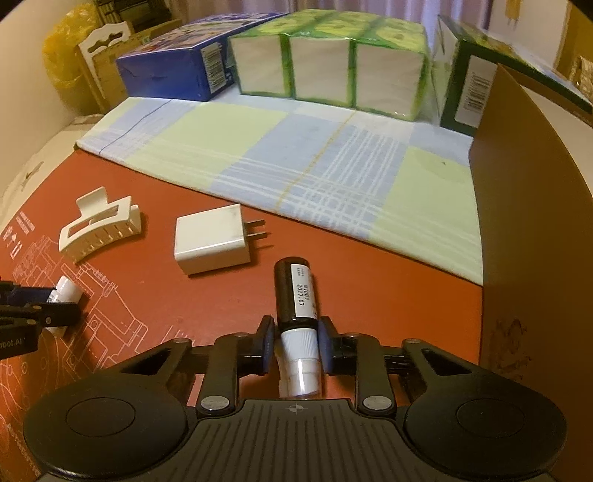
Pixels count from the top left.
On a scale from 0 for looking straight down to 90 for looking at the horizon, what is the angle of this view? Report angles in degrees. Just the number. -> 36
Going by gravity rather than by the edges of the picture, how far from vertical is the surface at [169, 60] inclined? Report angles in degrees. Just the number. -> 1
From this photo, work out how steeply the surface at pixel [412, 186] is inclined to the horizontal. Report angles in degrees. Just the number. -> 0
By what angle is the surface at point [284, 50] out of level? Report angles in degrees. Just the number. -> 89
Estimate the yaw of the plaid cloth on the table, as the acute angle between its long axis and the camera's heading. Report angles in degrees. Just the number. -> 64
